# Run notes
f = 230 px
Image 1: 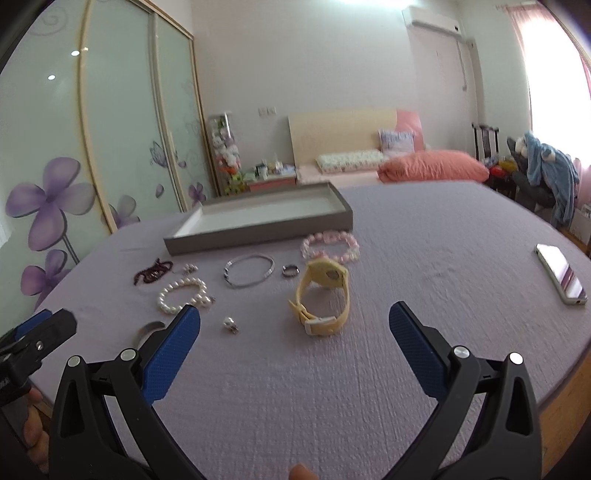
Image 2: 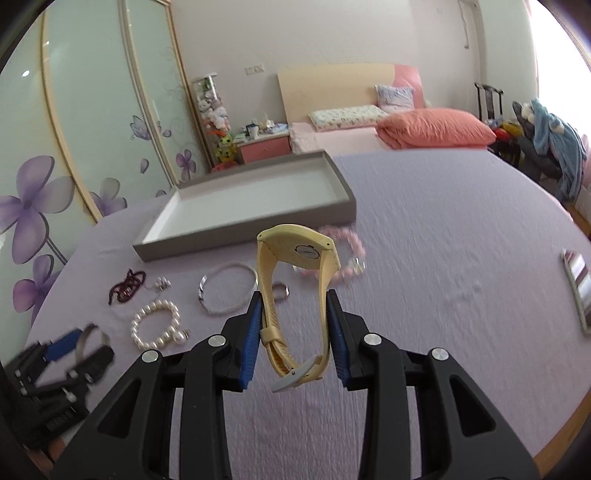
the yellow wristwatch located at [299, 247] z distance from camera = 5.2 inches
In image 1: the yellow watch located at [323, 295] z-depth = 9.5 inches
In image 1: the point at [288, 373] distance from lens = 6.4 inches
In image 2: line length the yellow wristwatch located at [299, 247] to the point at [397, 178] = 12.4 inches
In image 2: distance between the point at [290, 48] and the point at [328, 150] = 51.2 inches
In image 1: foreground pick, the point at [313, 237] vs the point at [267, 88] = the point at [313, 237]
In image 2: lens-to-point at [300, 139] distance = 63.5 inches
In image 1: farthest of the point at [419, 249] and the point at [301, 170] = the point at [301, 170]
